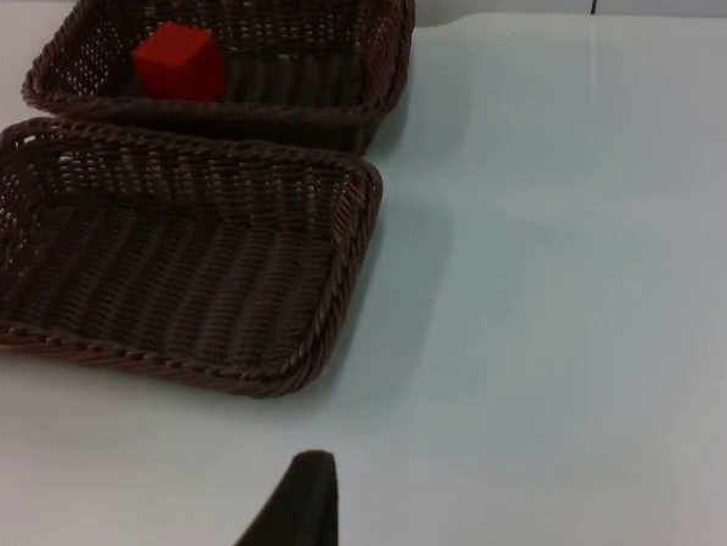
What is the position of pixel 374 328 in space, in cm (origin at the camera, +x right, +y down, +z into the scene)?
(0.7, 3.6, 48.5)

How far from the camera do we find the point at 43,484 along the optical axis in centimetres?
42.6

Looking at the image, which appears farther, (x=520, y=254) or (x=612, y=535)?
(x=520, y=254)

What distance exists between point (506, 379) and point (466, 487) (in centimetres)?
7.7

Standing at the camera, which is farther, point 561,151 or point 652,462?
point 561,151

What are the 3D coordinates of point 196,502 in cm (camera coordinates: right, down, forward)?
(-9.3, 12.9, 41.1)

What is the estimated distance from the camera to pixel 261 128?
549 mm

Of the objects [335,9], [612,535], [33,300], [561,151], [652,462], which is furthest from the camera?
[335,9]

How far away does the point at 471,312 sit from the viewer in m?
0.488

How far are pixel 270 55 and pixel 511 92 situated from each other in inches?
8.63

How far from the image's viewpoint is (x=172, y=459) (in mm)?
431

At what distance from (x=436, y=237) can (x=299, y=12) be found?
0.865ft

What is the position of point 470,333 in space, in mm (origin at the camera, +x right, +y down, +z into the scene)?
(69, 39, 477)

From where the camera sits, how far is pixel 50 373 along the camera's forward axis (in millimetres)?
480

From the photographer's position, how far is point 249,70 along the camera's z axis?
0.666 m

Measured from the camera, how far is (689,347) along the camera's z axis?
458 mm

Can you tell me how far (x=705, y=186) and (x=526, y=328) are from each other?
0.195m

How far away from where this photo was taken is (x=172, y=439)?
0.440 meters

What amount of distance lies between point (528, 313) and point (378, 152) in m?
0.200

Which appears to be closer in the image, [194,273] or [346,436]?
[346,436]

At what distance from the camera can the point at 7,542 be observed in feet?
1.326

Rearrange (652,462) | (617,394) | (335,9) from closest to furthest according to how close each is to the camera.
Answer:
(652,462) < (617,394) < (335,9)

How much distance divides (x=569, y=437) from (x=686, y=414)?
70mm
